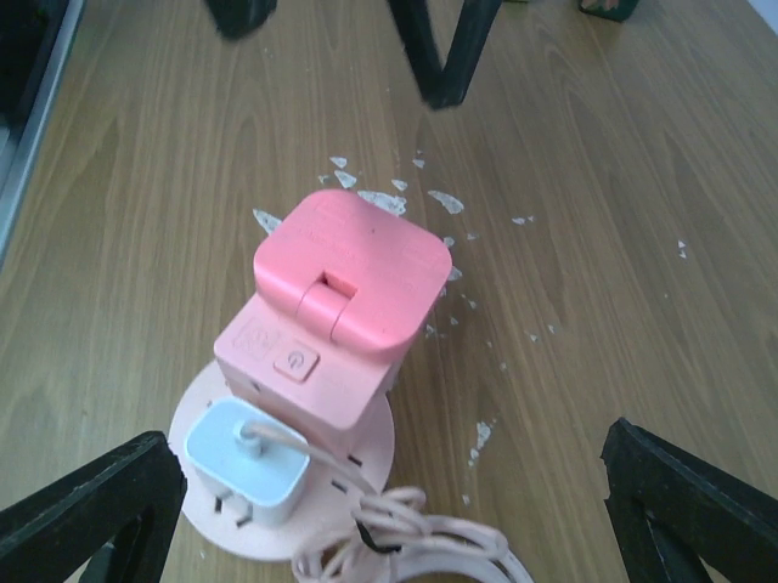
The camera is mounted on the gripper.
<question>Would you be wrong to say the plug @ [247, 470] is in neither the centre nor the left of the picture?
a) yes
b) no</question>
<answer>a</answer>
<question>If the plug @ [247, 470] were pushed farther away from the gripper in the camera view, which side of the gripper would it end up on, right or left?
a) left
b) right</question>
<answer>a</answer>
